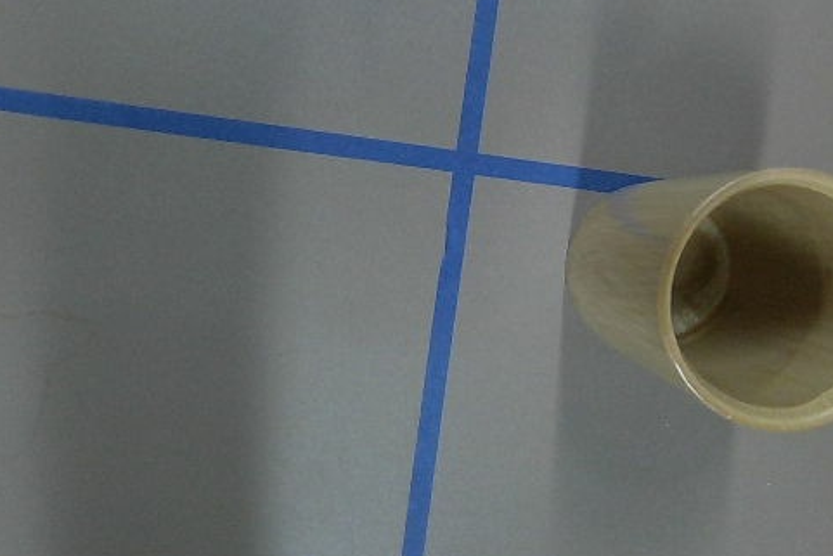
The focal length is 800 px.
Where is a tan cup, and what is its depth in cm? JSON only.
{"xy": [757, 290], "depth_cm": 35.1}
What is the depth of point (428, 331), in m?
0.370
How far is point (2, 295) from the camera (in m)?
0.348
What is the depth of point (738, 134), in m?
0.384
